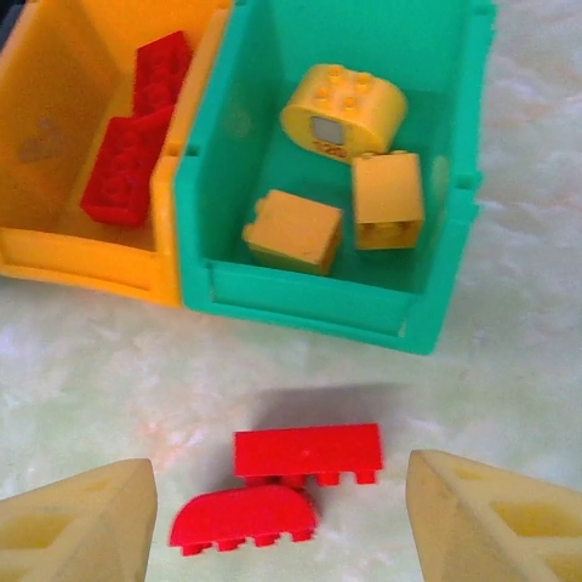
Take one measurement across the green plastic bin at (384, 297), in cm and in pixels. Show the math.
Real span ≈ 12.2 cm
Edge pixels: (187, 146), (480, 179)
Span in pixels = √((480 - 187)² + (179 - 146)²) = 295 px
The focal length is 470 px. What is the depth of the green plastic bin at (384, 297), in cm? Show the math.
Depth = focal length × real span / span in pixels = 470 × 12.2 / 295 = 19.4 cm
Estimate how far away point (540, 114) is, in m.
0.271
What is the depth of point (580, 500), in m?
0.068
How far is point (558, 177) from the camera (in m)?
0.256
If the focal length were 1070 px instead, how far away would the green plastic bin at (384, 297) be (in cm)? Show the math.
Depth = focal length × real span / span in pixels = 1070 × 12.2 / 295 = 44.3 cm
